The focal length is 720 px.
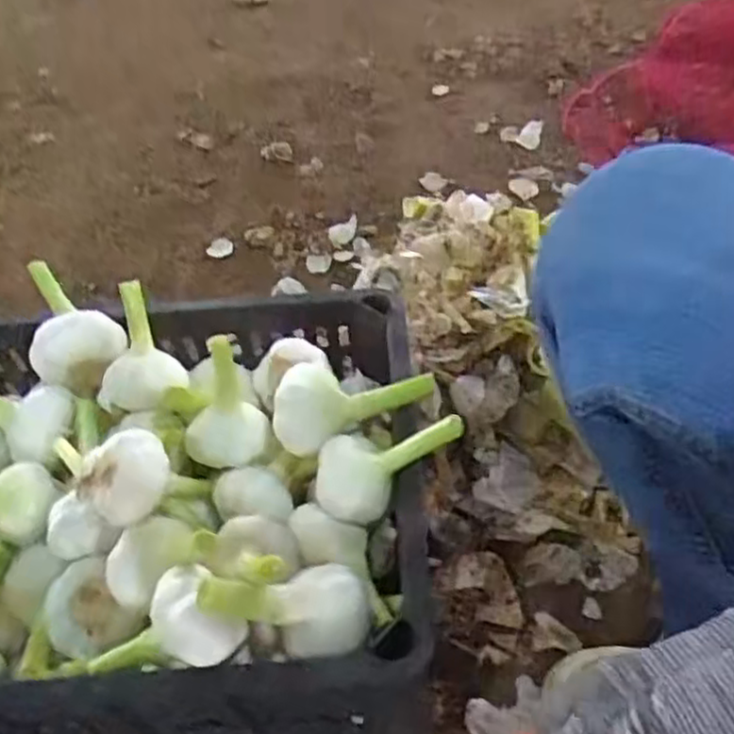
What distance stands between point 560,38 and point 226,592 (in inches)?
51.00

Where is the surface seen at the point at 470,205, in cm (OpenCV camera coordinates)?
(11.0, -17.2, 76.1)

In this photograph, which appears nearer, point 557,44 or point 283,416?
point 283,416

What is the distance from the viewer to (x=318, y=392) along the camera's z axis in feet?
1.529

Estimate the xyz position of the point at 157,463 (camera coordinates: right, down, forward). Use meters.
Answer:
(-0.124, 0.057, 0.422)

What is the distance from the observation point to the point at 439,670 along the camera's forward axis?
0.581 m

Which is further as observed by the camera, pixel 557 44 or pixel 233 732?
pixel 557 44

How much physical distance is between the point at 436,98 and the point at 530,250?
2.155 ft

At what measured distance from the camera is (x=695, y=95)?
1.032 metres

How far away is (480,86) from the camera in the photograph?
1209 millimetres

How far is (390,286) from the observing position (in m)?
0.681

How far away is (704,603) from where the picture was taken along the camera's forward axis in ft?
1.296

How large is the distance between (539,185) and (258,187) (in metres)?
0.408

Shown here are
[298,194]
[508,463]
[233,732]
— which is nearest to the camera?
[233,732]

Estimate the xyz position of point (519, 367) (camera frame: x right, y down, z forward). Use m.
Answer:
(0.139, 0.000, 0.651)

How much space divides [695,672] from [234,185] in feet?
3.031

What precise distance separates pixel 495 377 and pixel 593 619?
22.4cm

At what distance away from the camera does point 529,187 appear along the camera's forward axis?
103.2 centimetres

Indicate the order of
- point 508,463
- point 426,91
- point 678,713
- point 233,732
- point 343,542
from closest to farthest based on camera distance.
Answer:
point 678,713 < point 343,542 < point 233,732 < point 508,463 < point 426,91

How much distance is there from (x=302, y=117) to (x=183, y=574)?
3.041 ft

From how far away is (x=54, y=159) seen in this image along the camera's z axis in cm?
107.3

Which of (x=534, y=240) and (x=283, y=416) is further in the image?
(x=534, y=240)

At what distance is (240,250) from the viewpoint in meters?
0.937
